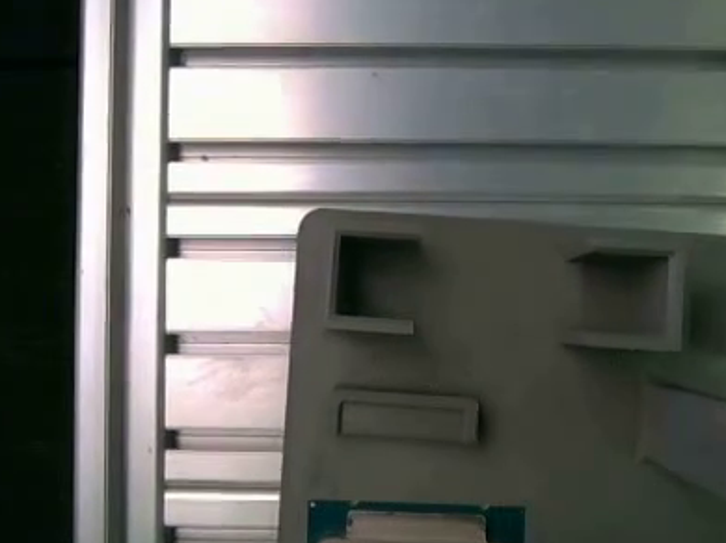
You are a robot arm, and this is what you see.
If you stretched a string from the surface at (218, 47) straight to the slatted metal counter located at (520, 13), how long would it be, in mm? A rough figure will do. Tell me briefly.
The distance is about 126 mm.
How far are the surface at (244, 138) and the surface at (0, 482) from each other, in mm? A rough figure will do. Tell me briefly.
Straight line: 1031 mm.
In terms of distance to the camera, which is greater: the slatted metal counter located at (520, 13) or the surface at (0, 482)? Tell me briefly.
The surface at (0, 482).
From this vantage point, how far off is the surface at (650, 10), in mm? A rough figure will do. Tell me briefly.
308 mm or so.
